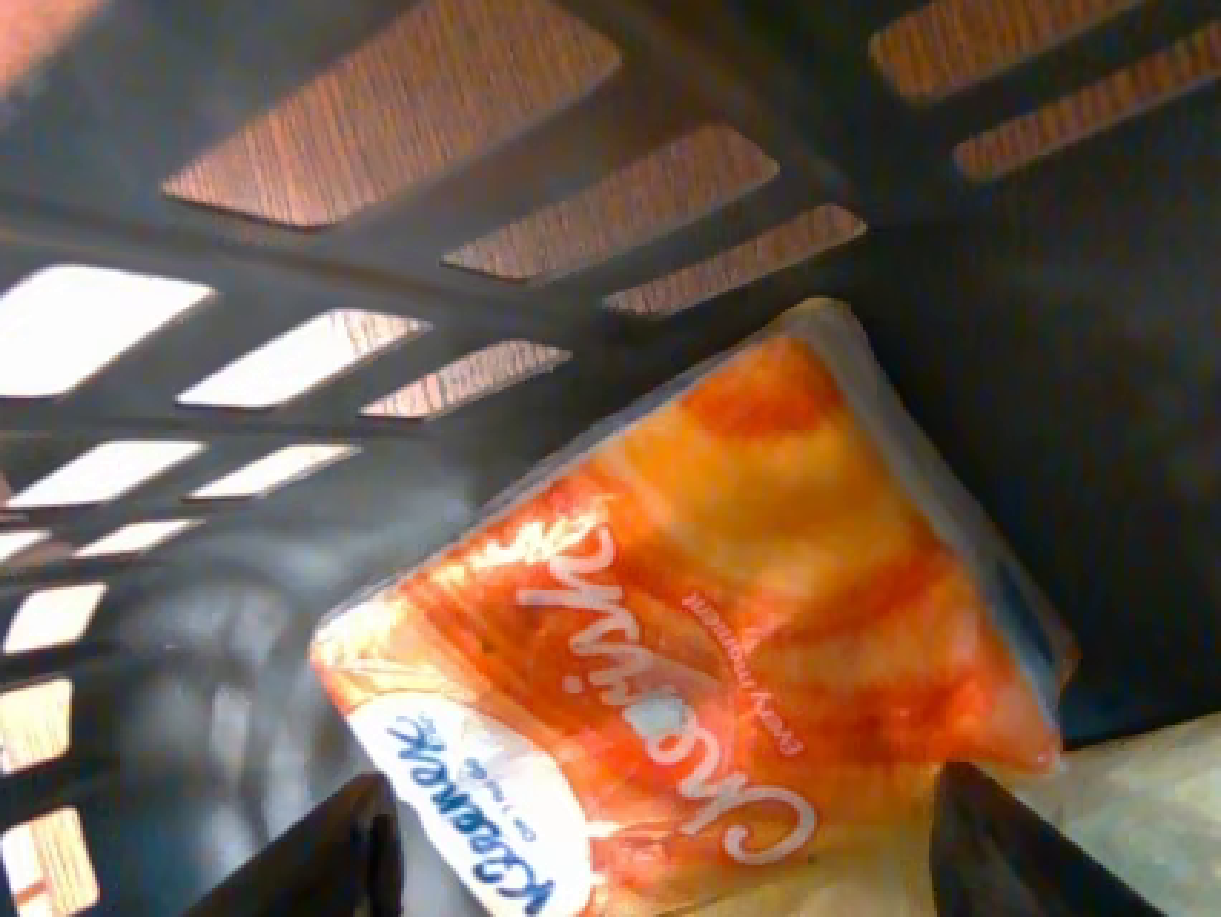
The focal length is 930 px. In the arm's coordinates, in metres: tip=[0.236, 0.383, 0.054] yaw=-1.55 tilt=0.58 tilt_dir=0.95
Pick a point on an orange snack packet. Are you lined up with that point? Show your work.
Orange snack packet: at (729, 660)
Spot straight below the gripper: (675, 808)
Gap right in the picture ≈ 0.005 m
Gap up in the picture ≈ 0.017 m
Picture right, in the arm's axes = (cos(yaw), sin(yaw)) = (cos(-1.55), sin(-1.55)) = (0.021, -1.000)
Picture up, in the arm's axes = (-sin(yaw), cos(yaw)) = (1.000, 0.021)
Move = gap right × picture right + gap up × picture up = 0.005 × (0.021, -1.000) + 0.017 × (1.000, 0.021) = (0.017, -0.005) m
Goal = tip + move = (0.236, 0.383) + (0.017, -0.005) = (0.253, 0.378) m
Length of the move = √(0.017² + (-0.005)²) = 0.018 m
Lined up (within 0.02 m)? 0.018 < 0.02, so yes
